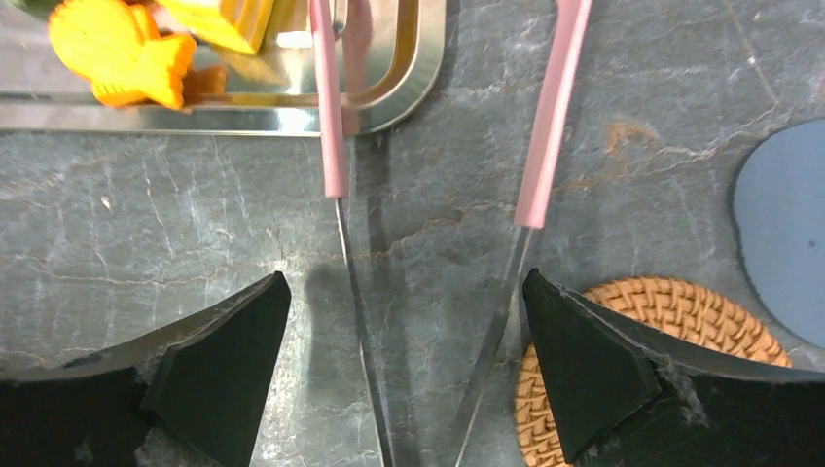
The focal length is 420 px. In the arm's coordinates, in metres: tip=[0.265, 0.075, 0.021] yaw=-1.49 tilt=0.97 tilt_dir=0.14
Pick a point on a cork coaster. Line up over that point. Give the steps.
Cork coaster: pixel (671, 309)
Going straight down, the gripper lands at: (409, 280)
Gap right in the image ≈ 0.096 m
Gap up in the image ≈ -0.010 m
Image right, in the arm's axes = (cos(yaw), sin(yaw)) = (cos(-1.49), sin(-1.49)) = (0.081, -0.997)
Image up, in the arm's axes = (-sin(yaw), cos(yaw)) = (0.997, 0.081)
Move = gap right × image right + gap up × image up = 0.096 × (0.081, -0.997) + (-0.010) × (0.997, 0.081) = (-0.002, -0.097) m
New position = tip + move = (0.265, 0.075) + (-0.002, -0.097) = (0.263, -0.022) m
Distance to move = √((-0.002)² + (-0.097)²) = 0.097 m
Lined up to begin with (within 0.02 m)? 0.097 ≥ 0.02, so no
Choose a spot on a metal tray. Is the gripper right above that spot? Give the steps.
Metal tray: pixel (146, 115)
Going straight down, the gripper lands at: (409, 280)
Gap right in the image ≈ -0.103 m
Gap up in the image ≈ 0.065 m
Image right, in the arm's axes = (cos(yaw), sin(yaw)) = (cos(-1.49), sin(-1.49)) = (0.081, -0.997)
Image up, in the arm's axes = (-sin(yaw), cos(yaw)) = (0.997, 0.081)
Move = gap right × image right + gap up × image up = -0.103 × (0.081, -0.997) + 0.065 × (0.997, 0.081) = (0.056, 0.108) m
New position = tip + move = (0.265, 0.075) + (0.056, 0.108) = (0.321, 0.183) m
Distance to move = √(0.056² + 0.108²) = 0.122 m
Lined up (within 0.02 m)? 0.122 ≥ 0.02, so no
